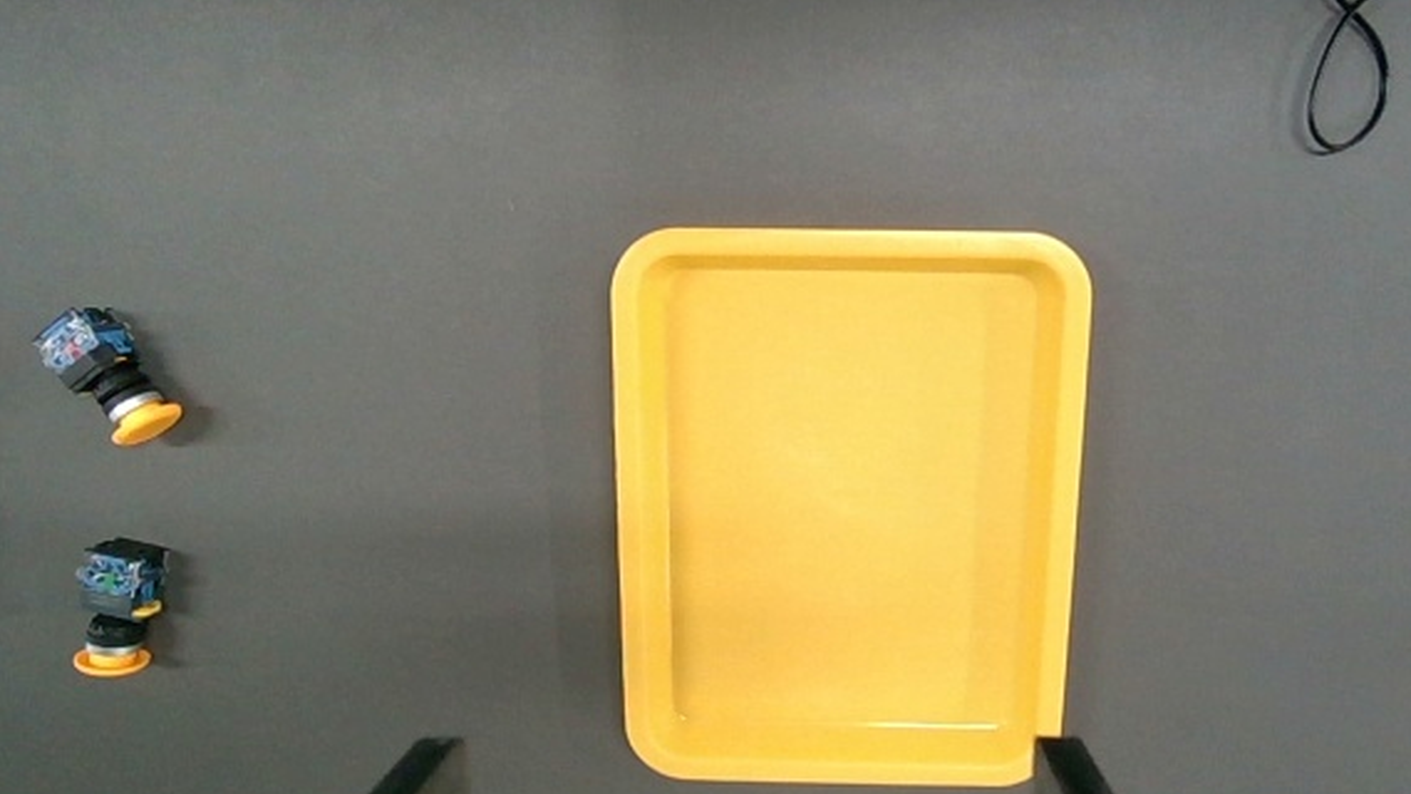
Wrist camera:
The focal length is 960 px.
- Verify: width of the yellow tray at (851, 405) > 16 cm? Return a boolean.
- True
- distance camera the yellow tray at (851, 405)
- Approximately 0.564 m.
